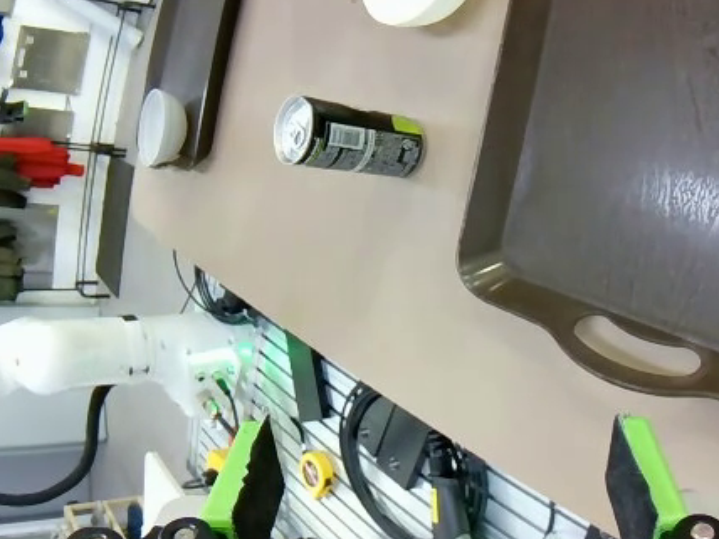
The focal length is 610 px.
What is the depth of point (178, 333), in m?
0.96
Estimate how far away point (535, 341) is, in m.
0.42
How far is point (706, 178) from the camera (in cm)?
32.9
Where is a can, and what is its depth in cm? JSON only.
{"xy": [323, 135], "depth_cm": 42.6}
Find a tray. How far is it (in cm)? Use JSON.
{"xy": [701, 173], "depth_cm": 33.1}
